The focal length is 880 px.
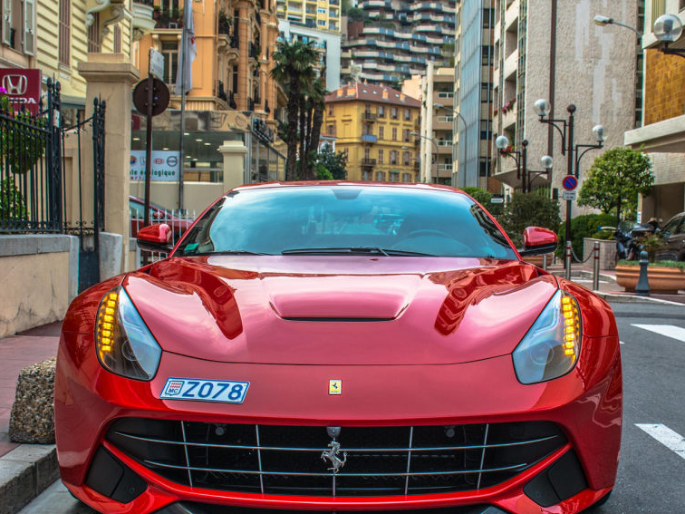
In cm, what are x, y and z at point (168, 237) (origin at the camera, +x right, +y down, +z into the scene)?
(-92, -10, 469)

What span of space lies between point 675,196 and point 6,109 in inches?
1084

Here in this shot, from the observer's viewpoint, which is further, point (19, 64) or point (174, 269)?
point (19, 64)

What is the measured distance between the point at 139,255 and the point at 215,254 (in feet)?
37.7

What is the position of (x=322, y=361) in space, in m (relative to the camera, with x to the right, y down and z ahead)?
(-0.06, 0.33, 2.82)

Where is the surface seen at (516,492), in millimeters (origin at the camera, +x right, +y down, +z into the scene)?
(552, 749, 2776)

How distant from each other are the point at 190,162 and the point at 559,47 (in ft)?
63.4

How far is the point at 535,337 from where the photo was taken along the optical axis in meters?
2.99

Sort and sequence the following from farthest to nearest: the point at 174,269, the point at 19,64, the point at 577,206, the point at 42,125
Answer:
the point at 577,206 → the point at 19,64 → the point at 42,125 → the point at 174,269

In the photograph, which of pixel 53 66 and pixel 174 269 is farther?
pixel 53 66

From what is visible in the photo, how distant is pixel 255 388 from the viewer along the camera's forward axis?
2752mm

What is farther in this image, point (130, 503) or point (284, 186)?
point (284, 186)

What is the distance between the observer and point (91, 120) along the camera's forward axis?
10.2 m

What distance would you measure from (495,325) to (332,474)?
76 cm

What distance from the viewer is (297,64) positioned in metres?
62.9

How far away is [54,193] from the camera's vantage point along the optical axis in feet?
30.0

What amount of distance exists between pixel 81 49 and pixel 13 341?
21.0 meters

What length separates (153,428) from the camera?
2.84 metres

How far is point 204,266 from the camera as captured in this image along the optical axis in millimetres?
3781

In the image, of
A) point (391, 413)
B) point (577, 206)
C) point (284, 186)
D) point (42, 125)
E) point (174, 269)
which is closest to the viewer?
point (391, 413)

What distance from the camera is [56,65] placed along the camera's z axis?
78.9 ft

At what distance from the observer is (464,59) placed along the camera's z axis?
7569 centimetres

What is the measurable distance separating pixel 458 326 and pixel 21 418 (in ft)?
7.12
